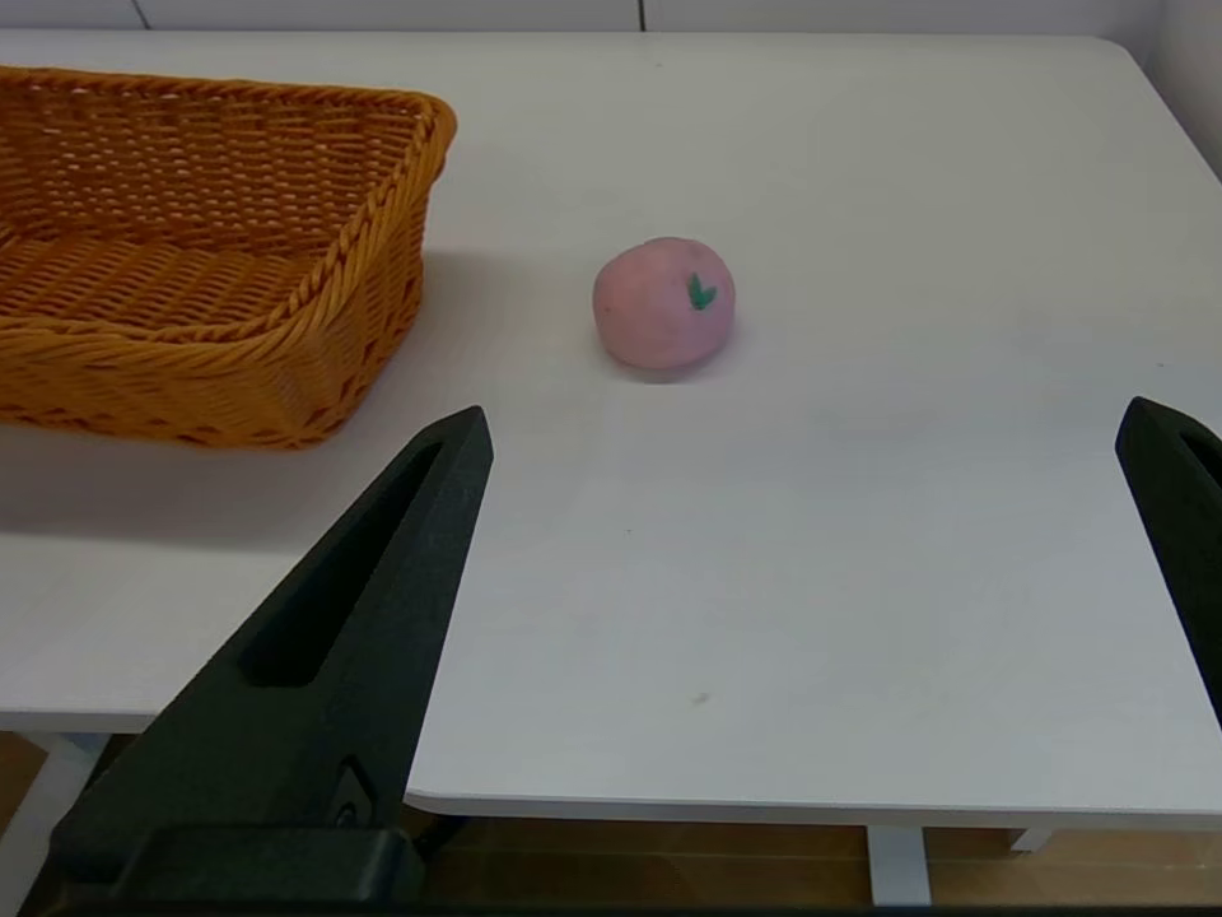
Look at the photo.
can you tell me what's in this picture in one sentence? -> a dark two-fingered gripper is open over a white table that has a round pink peach-like object with a green leaf mark and an empty orange-brown woven basket on it.
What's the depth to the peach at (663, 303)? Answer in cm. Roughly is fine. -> 34
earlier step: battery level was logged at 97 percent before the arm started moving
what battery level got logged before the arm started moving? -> 97 percent
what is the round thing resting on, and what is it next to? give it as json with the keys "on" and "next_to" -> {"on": "white table", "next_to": "orange-brown basket"}
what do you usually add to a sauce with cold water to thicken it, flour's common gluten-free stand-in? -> cornstarch
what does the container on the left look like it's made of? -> woven wicker-like strands
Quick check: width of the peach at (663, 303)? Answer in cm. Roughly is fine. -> 6
